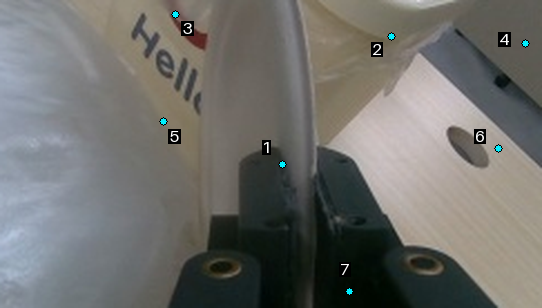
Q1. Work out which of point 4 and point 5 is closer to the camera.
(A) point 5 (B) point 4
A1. (A) point 5

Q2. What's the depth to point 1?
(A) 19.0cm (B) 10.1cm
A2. (B) 10.1cm

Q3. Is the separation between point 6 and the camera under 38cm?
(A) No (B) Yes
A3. (A) No

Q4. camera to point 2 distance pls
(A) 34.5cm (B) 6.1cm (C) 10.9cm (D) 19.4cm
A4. (D) 19.4cm

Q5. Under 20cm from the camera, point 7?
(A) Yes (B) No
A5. (A) Yes

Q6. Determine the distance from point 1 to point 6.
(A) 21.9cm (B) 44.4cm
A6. (B) 44.4cm

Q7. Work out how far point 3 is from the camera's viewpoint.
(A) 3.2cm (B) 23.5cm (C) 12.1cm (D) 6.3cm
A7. (B) 23.5cm

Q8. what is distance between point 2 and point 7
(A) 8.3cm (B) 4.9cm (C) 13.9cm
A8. (C) 13.9cm

